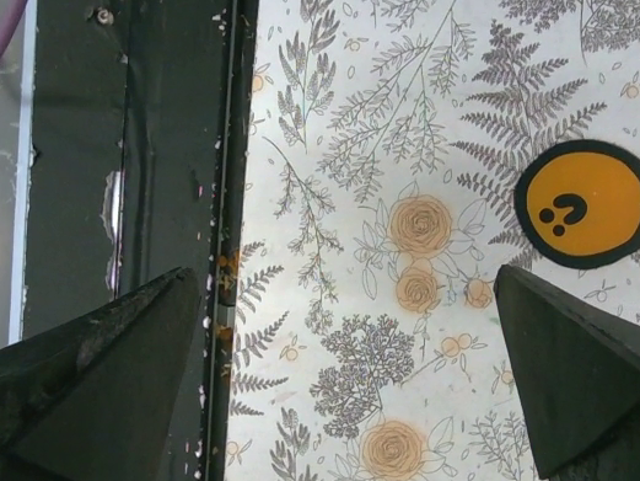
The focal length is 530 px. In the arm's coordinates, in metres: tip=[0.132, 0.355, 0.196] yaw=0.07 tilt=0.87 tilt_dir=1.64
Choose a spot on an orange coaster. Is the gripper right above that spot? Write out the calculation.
Orange coaster: pixel (587, 188)
Going straight down, the gripper lands at: (350, 240)
Error right in the picture ≈ 0.153 m
Error up in the picture ≈ 0.032 m
Picture right, in the arm's axes = (cos(yaw), sin(yaw)) = (cos(0.07), sin(0.07)) = (0.998, 0.070)
Picture up, in the arm's axes = (-sin(yaw), cos(yaw)) = (-0.070, 0.998)
Move = error right × picture right + error up × picture up = 0.153 × (0.998, 0.070) + 0.032 × (-0.070, 0.998) = (0.150, 0.043) m
Target = tip + move = (0.132, 0.355) + (0.150, 0.043) = (0.282, 0.398) m
Length of the move = √(0.150² + 0.043²) = 0.156 m
Lined up (within 0.02 m)? 0.156 ≥ 0.02, so no
